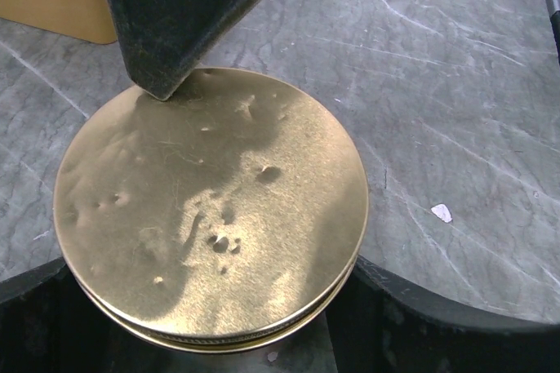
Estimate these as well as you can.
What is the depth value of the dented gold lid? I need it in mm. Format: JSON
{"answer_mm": 87}
